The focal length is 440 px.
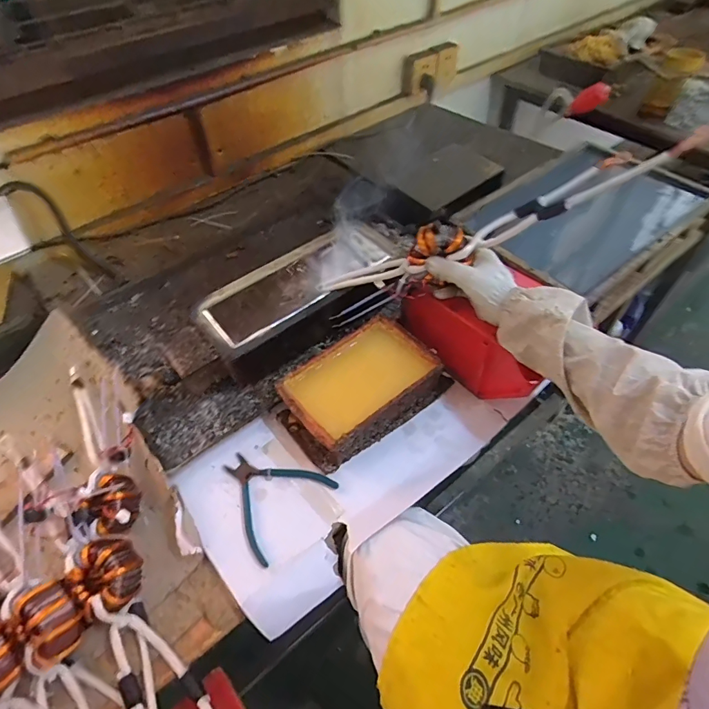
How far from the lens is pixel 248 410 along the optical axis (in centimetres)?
63.5

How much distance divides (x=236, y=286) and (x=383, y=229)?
27.3 centimetres

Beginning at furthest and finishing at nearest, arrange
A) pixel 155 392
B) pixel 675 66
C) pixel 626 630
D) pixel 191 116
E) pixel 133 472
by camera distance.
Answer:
pixel 675 66 → pixel 191 116 → pixel 155 392 → pixel 133 472 → pixel 626 630

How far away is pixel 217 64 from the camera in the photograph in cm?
93.0

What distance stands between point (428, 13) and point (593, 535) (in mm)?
1505

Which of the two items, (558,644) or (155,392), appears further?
(155,392)

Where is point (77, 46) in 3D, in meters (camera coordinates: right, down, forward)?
(-0.501, -0.557, 0.787)

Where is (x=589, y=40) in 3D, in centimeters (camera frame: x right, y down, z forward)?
(73.0, -97.7, 135.5)

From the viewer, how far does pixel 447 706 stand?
1.266 feet

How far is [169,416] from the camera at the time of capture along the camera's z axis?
64.2cm

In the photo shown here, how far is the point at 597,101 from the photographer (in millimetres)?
1142

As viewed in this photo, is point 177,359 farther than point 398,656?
Yes

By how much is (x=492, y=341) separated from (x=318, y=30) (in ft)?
3.168

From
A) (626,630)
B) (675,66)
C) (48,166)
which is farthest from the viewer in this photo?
(675,66)

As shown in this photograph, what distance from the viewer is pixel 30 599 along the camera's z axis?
0.447 meters

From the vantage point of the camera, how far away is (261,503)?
55.5cm

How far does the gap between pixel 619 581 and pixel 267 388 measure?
19.46 inches

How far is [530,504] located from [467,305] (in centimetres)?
96.9

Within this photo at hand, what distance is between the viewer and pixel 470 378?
636 millimetres

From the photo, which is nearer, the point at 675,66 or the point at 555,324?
the point at 555,324

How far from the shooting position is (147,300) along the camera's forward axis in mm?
799

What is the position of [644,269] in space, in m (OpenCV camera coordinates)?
(0.548, -0.160, 0.822)

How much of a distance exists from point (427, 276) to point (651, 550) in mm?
1213
